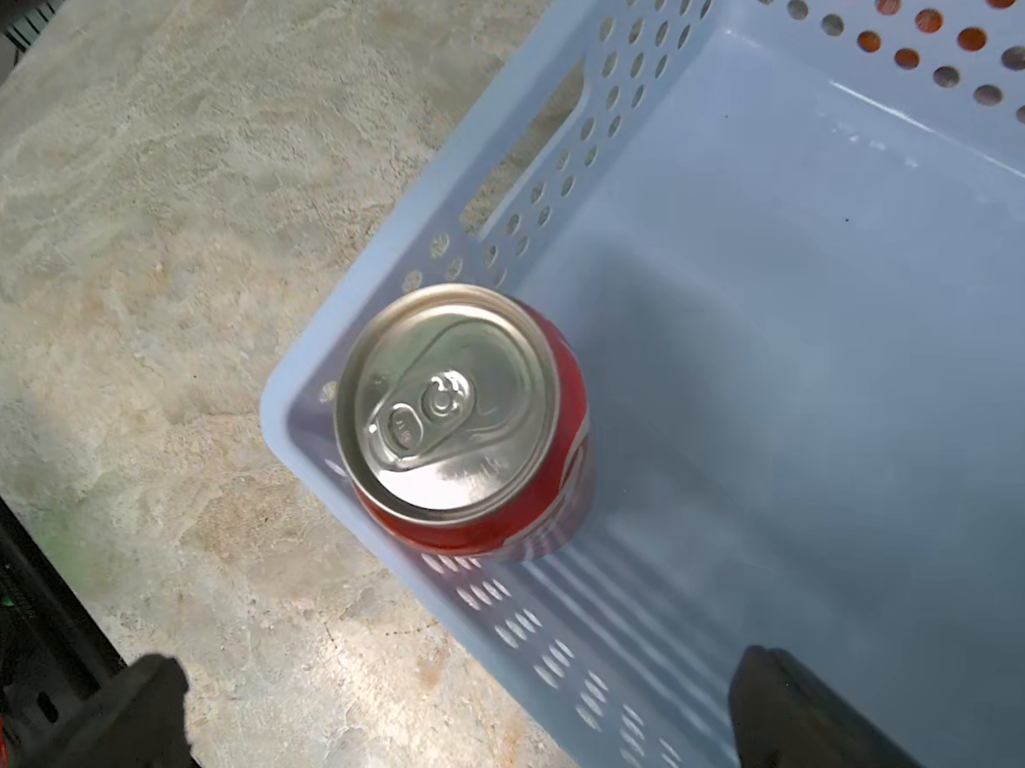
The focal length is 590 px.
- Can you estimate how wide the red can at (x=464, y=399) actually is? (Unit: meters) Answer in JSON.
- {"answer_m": 0.063}
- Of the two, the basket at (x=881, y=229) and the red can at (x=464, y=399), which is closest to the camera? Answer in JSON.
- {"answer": "red can"}
